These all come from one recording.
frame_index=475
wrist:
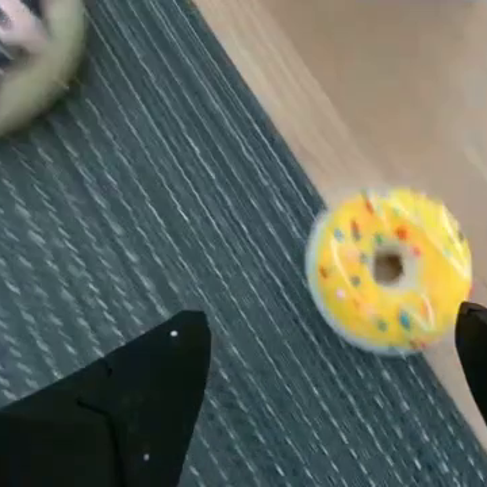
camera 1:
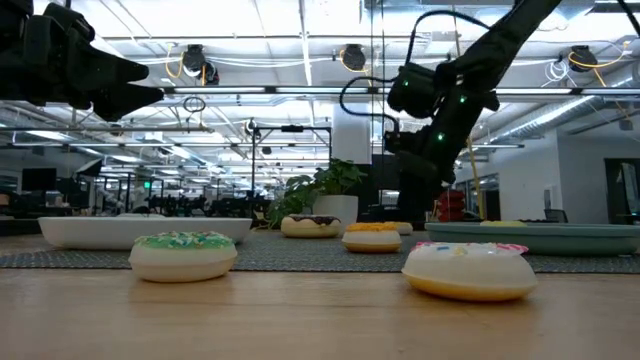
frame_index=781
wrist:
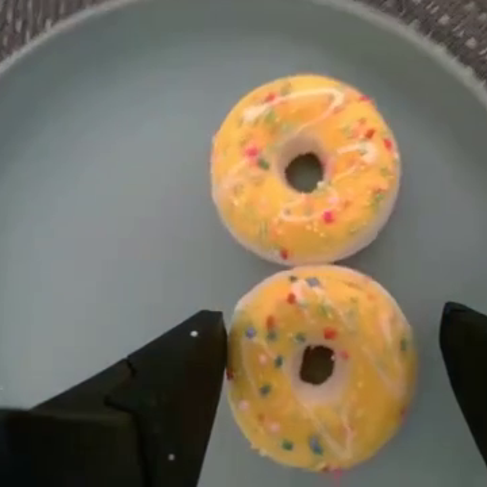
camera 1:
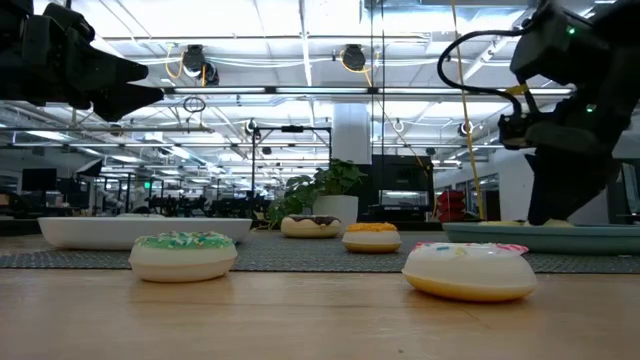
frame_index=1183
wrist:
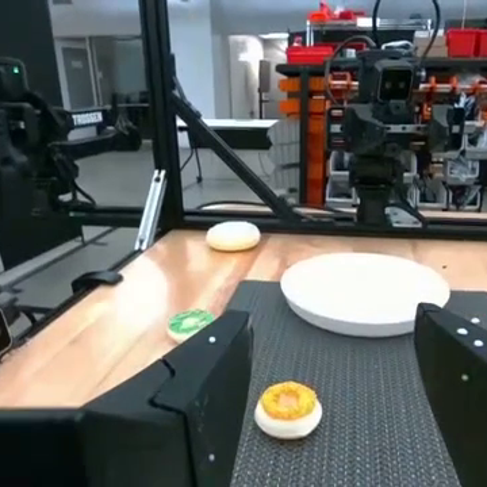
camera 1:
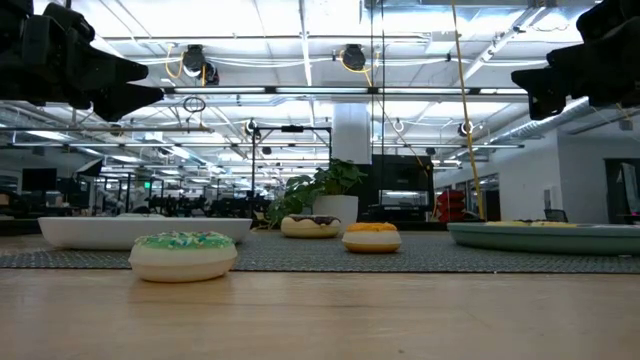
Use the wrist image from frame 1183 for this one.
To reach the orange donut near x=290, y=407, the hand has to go left.
